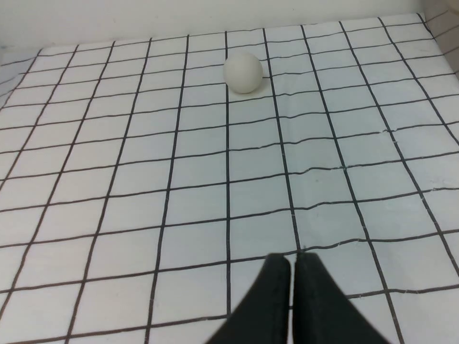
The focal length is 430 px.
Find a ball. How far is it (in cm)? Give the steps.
Location: (243, 70)
Endpoints: (243, 51), (243, 93)
Span in the image = 93 − 51 = 42 px
Physical span ≈ 4.0 cm
Depth = focal length × physical span / span in the image = 430 × 4.0 / 42 = 41.0 cm
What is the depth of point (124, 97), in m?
0.447
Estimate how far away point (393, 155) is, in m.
0.352
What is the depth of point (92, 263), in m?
0.292
